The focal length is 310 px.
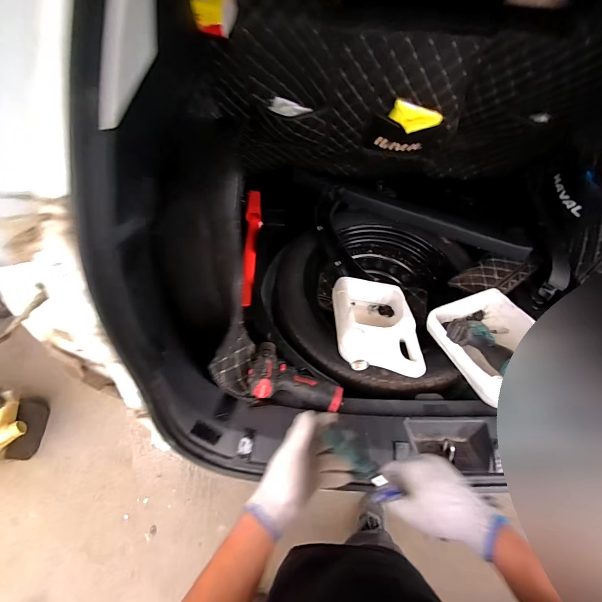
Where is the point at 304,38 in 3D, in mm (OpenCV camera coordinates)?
(8, -567, 662)

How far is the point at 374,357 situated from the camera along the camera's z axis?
0.726 meters

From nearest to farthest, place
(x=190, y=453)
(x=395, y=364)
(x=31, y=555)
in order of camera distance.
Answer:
(x=190, y=453) → (x=395, y=364) → (x=31, y=555)

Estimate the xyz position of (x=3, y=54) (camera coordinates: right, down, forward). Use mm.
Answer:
(-271, -225, 279)

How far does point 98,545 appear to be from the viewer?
3.646 feet

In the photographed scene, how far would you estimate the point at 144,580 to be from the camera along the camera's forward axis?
1.107 m

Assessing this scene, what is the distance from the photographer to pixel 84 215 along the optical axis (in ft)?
0.978

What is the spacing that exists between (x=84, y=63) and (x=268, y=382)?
53.6cm

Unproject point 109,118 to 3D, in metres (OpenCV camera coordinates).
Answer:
(-0.184, -0.176, 0.295)

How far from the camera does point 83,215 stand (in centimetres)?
29.7

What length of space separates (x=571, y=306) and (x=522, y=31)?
0.762 m

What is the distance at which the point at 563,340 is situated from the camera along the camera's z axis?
101.6cm

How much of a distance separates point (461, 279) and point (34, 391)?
1.739 m

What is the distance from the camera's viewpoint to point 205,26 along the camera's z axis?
1.904 ft

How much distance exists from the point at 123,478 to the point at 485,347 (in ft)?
4.483

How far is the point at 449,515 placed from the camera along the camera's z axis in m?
0.348

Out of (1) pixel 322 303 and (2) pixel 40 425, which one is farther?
(2) pixel 40 425

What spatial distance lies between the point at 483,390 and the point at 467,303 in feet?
0.811

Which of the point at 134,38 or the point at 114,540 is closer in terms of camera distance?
the point at 134,38

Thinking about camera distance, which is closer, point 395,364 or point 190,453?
point 190,453

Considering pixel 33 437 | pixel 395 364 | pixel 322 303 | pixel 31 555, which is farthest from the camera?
pixel 33 437

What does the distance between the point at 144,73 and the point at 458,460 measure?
819 millimetres

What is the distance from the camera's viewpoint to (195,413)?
0.584m
